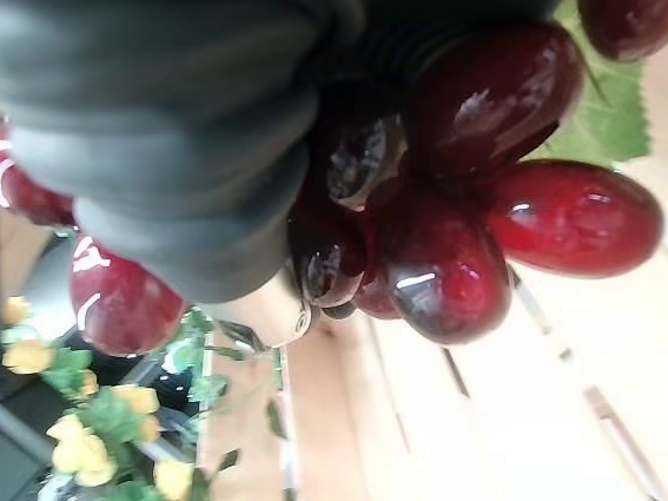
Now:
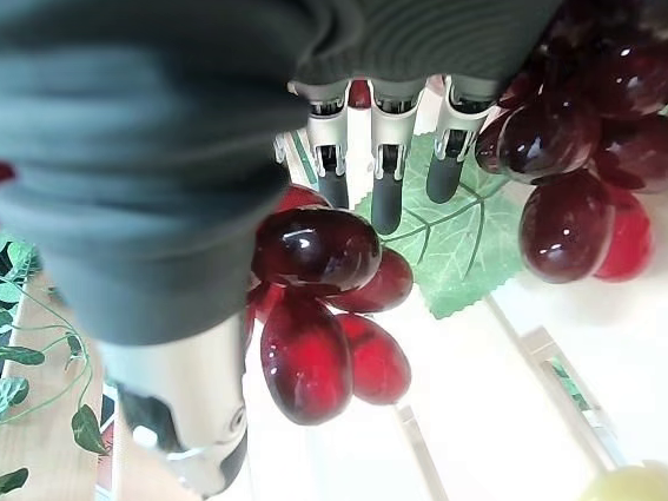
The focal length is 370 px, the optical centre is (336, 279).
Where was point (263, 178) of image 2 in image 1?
on the gripper
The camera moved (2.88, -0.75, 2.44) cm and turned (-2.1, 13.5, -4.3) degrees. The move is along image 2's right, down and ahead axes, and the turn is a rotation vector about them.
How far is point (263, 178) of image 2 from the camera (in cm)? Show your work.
Same point in image 1: it moves with the camera, so can't triangulate
Estimated depth ≈ 8.2 cm
